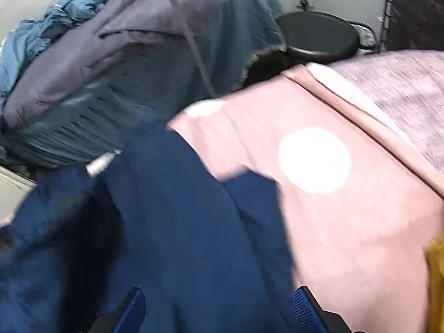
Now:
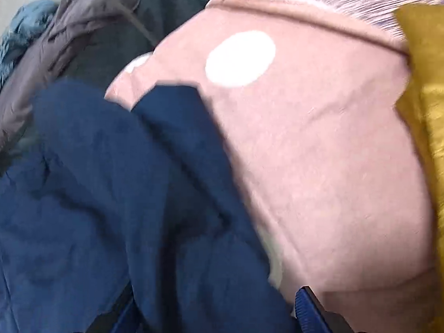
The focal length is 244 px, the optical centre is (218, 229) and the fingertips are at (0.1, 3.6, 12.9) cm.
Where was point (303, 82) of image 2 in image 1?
[364, 206]
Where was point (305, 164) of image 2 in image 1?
[347, 281]
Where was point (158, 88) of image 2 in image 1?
[248, 174]
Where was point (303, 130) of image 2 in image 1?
[353, 250]
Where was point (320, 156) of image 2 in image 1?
[360, 277]
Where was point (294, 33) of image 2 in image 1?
[367, 151]
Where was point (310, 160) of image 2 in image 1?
[352, 279]
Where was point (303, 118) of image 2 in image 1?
[355, 239]
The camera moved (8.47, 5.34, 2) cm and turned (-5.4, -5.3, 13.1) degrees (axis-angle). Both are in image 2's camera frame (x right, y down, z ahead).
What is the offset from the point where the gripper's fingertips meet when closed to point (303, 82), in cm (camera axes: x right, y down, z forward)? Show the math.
Same point in image 1: (364, 206)
Lens distortion: too large to triangulate
Depth: about 18.4 cm
Right of the camera: about 7.9 cm
Down from the camera: about -13.4 cm
Offset = (right, down, depth) - fingertips = (7.9, -13.4, 18.4) - (0.1, 3.6, 12.9) = (7.8, -17.0, 5.5) cm
If I closed now, would that point be between the fingertips? no
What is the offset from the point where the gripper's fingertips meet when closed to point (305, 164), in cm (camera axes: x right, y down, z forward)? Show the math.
Same point in image 1: (347, 281)
Lens distortion: too large to triangulate
Depth: about 18.2 cm
Right of the camera: about 7.0 cm
Down from the camera: about -5.2 cm
Offset = (right, down, depth) - fingertips = (7.0, -5.2, 18.2) - (0.1, 3.6, 12.9) = (6.9, -8.8, 5.3) cm
If I closed now, would that point be between the fingertips? no
